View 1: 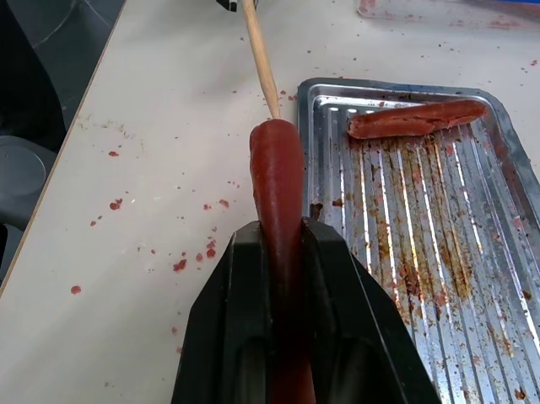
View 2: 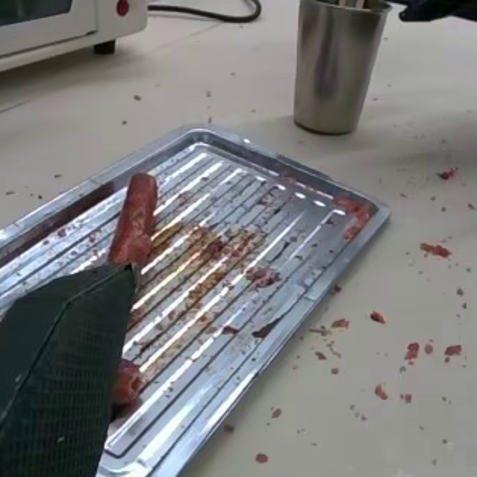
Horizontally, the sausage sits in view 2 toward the left.
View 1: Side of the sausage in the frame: right.
